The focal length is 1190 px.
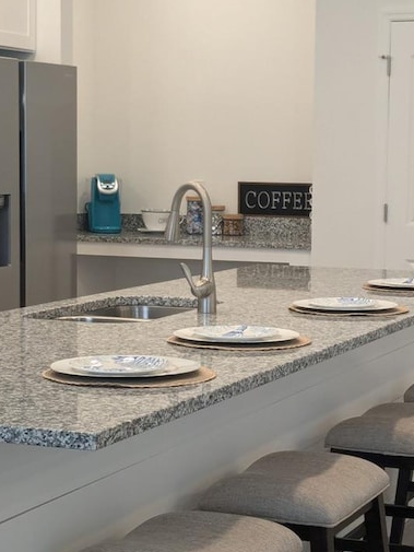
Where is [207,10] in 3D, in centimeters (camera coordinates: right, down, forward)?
(0, -148, 667)

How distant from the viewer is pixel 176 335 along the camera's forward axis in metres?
2.73

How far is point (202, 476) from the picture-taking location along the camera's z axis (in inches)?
111

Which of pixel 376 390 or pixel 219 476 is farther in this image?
pixel 376 390

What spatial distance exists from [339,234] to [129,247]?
1.15 metres

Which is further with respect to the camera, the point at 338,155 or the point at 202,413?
the point at 338,155

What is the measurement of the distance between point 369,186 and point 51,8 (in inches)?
69.2

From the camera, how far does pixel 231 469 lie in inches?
117

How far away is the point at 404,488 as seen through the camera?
387cm

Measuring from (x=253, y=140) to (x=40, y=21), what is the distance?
154 cm

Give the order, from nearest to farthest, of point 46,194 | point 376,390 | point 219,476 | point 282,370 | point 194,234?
point 282,370
point 219,476
point 376,390
point 46,194
point 194,234

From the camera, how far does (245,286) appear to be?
3.88m

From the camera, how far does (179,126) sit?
6790 millimetres

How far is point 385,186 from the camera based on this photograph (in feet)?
19.3

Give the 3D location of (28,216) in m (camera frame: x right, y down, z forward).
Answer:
(-0.76, -0.25, 5.14)

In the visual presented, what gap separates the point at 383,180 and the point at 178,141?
141 cm

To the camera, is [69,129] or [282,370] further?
[69,129]

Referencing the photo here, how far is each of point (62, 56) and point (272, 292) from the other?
7.49 ft

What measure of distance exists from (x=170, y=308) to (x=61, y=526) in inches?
54.4

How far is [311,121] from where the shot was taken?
651cm

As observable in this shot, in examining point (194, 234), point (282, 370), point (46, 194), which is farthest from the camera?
point (194, 234)

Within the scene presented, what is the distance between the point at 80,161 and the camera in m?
6.88

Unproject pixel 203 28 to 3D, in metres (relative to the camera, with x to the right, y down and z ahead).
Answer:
(-0.02, -1.38, 6.69)
